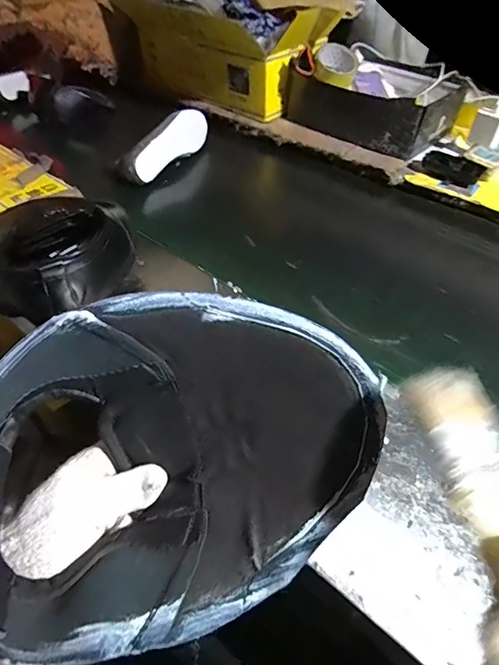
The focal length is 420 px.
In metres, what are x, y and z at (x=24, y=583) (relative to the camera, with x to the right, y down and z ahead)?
(-0.133, 0.147, 0.247)

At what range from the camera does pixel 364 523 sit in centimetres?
37.4

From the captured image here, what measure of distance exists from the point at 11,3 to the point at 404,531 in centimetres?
118.6

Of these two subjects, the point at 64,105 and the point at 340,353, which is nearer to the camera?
the point at 340,353

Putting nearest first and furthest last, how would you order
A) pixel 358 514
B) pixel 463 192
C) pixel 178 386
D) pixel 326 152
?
pixel 178 386 < pixel 358 514 < pixel 463 192 < pixel 326 152

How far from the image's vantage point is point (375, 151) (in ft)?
2.812

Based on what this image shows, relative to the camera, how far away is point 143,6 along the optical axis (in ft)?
3.264

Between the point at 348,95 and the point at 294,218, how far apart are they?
30.6cm

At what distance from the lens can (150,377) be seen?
0.897 ft

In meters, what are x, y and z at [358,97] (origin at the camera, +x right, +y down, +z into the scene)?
(0.223, -0.481, 0.859)

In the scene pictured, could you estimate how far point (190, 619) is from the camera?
22.4 cm

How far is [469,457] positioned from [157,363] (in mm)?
182

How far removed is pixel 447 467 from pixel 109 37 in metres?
1.279

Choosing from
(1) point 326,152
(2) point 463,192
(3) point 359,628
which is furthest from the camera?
(1) point 326,152

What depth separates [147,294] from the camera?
248mm

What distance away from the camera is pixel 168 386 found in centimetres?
27.5

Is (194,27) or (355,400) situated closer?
(355,400)

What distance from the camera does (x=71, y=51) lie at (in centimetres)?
101.2

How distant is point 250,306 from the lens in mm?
262

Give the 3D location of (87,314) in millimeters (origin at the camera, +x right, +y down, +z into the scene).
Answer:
(-91, -10, 235)

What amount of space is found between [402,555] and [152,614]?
226mm

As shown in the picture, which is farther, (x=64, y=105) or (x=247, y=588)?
(x=64, y=105)

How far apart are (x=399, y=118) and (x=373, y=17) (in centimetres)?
94.2
